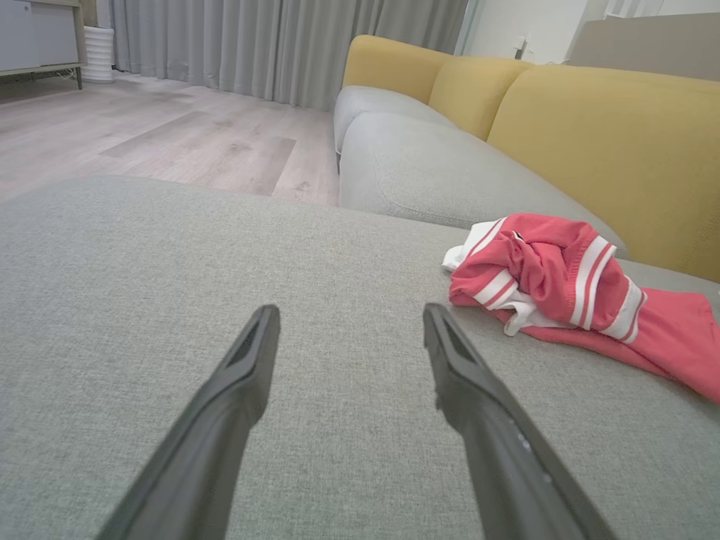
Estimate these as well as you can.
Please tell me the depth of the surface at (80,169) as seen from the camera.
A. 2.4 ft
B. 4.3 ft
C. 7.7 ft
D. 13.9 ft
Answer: B
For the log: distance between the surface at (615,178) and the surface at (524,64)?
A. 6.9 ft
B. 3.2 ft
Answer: B
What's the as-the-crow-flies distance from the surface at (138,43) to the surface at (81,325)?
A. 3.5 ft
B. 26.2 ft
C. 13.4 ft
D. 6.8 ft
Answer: C
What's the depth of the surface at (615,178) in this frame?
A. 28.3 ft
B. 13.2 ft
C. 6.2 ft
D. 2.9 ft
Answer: D
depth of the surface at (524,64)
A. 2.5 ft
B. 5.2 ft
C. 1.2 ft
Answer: B
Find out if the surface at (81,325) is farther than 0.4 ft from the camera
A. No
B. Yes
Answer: B
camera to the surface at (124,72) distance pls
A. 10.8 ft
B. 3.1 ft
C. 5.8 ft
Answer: A
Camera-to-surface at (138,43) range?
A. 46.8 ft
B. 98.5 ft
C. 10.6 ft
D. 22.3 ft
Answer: C
